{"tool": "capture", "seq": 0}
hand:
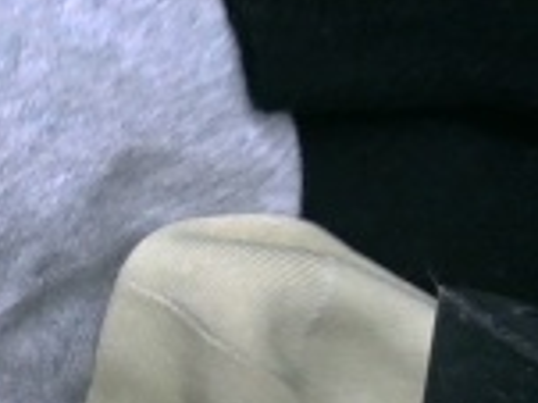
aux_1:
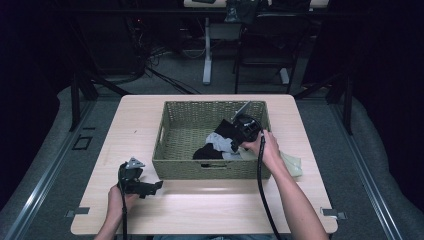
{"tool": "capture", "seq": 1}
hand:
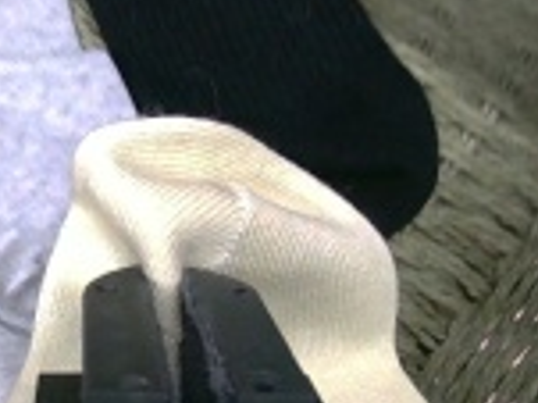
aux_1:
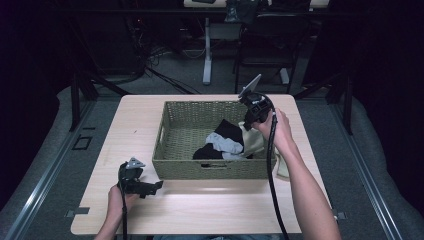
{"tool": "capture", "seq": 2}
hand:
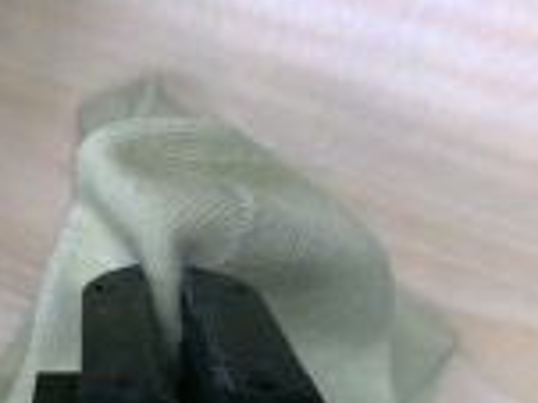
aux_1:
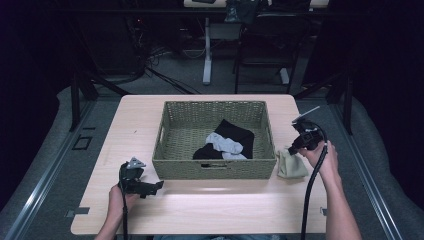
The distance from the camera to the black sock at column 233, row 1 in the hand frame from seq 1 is 242 mm.
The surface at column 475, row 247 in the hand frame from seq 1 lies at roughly 256 mm from the camera.
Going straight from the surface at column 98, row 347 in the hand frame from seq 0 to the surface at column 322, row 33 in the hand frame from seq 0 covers 63 mm.
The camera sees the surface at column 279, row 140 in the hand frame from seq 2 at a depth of 171 mm.
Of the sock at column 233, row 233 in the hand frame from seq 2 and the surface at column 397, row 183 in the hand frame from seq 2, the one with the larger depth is the surface at column 397, row 183 in the hand frame from seq 2.
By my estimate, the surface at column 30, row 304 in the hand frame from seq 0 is 117 mm from the camera.
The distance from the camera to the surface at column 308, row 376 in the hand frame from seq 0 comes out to 125 mm.
